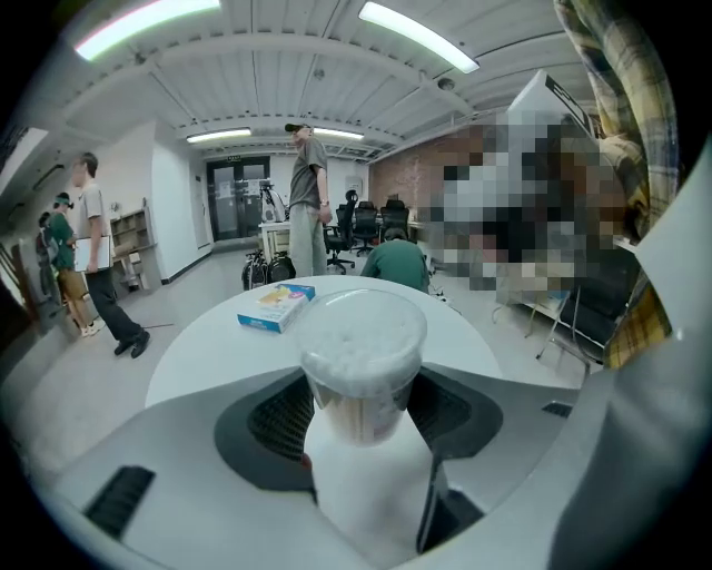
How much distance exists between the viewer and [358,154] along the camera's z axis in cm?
426.1

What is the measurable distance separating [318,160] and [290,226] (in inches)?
22.78

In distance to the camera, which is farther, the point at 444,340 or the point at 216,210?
the point at 216,210

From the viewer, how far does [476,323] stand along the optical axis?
1337 millimetres

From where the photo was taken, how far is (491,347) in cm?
105.8

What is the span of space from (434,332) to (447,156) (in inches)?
141.68

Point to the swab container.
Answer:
[362, 351]

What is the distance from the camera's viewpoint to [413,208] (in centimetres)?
350.5

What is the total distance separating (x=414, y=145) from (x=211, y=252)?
5.819 meters

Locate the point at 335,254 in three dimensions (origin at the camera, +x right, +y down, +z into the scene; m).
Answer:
(-0.358, -0.454, 2.594)

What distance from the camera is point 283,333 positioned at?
0.236 m

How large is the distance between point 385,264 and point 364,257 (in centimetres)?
219.1

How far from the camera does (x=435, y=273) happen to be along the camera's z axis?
8.183 feet

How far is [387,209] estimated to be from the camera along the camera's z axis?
2.909 m

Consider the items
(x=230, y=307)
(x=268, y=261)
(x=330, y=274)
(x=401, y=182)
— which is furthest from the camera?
(x=401, y=182)

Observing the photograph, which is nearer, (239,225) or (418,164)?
(418,164)

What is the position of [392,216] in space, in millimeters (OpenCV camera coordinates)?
(617, -1217, 2904)

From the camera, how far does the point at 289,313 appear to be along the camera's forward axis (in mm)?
257
